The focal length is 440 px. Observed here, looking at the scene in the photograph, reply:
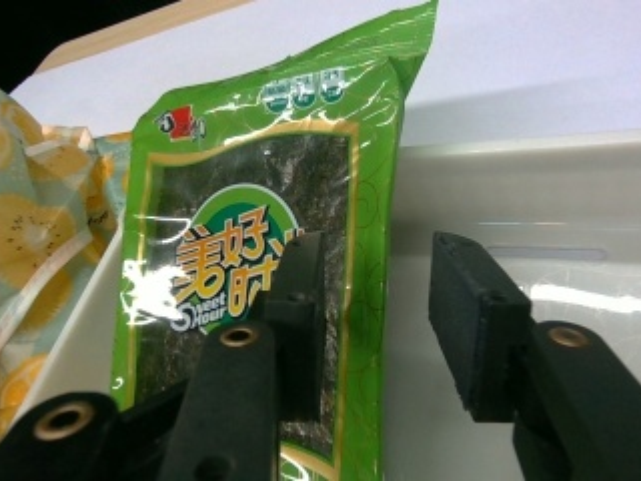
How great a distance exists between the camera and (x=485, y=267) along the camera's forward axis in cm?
8.0

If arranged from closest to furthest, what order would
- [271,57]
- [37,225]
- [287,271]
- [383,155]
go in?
1. [287,271]
2. [383,155]
3. [37,225]
4. [271,57]

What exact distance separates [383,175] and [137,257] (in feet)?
0.327

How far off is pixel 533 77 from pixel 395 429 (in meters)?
0.151

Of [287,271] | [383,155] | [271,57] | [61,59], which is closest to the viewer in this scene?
[287,271]

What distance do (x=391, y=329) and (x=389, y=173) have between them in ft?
0.208

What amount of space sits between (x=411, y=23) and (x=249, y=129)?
58 mm

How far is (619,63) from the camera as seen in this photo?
163 millimetres

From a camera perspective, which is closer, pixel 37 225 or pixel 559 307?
pixel 559 307

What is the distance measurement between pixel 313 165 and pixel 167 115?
2.48 inches

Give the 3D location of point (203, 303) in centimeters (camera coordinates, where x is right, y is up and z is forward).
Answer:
(-3.8, -2.1, 14.4)

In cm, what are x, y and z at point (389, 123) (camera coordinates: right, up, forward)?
(1.7, 2.9, 10.6)

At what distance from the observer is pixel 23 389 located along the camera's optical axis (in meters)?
0.168

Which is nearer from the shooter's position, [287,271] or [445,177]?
[287,271]

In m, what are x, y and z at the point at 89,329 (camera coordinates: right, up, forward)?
(-0.089, -0.034, 0.172)

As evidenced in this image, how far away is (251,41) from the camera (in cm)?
30.2

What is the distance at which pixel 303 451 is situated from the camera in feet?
0.391

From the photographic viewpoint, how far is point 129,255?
0.526 feet

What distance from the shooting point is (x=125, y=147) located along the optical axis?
25.0cm

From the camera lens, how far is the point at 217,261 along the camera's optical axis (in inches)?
5.63

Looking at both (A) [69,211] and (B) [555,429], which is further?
(A) [69,211]

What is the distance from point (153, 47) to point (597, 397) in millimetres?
418

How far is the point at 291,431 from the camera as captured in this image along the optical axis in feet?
0.395
